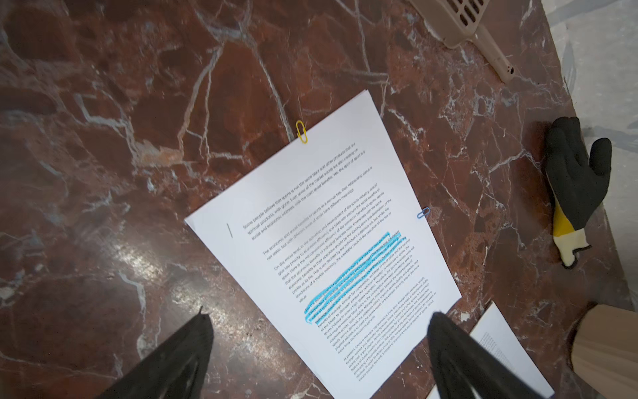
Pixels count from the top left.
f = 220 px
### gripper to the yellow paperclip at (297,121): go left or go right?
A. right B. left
B

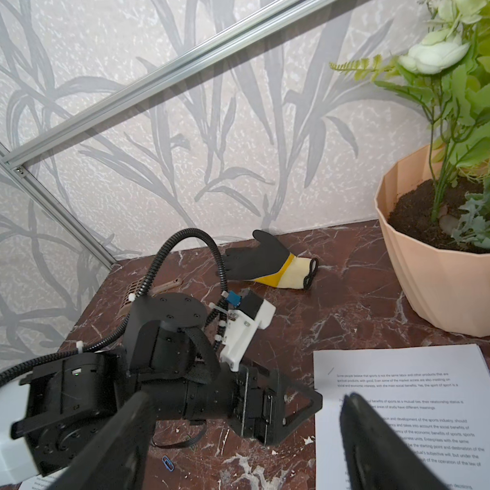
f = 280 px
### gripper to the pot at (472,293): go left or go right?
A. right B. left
A

